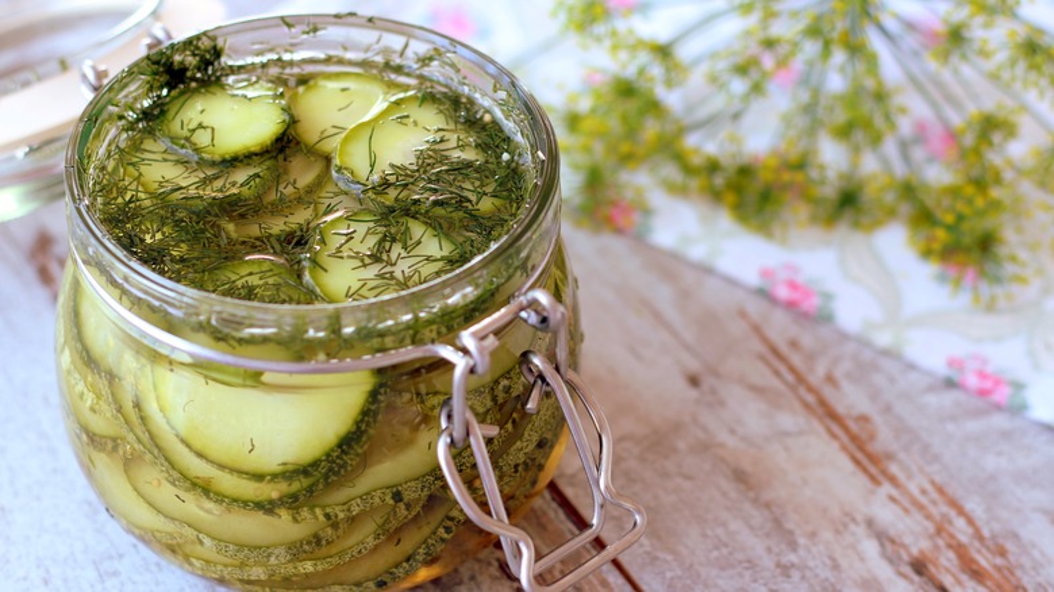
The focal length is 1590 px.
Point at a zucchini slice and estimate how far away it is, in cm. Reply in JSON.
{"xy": [314, 560], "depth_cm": 30.4}
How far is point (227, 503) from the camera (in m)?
0.295
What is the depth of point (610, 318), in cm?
42.5
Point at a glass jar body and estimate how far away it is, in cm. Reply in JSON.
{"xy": [314, 498], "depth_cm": 29.3}
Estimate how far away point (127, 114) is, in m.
0.331
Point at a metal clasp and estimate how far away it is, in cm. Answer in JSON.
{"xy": [568, 403], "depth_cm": 30.2}
